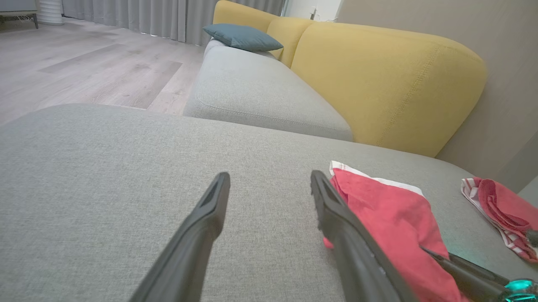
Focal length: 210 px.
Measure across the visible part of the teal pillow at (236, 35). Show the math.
Actual size ≈ 67.0 cm
Opposite edges: (203, 27), (283, 47)
Apparent size = √((283 - 203)² + (47 - 27)²) = 82 px
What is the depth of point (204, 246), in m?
0.069
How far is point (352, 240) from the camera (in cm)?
6.7
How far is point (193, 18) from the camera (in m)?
3.054
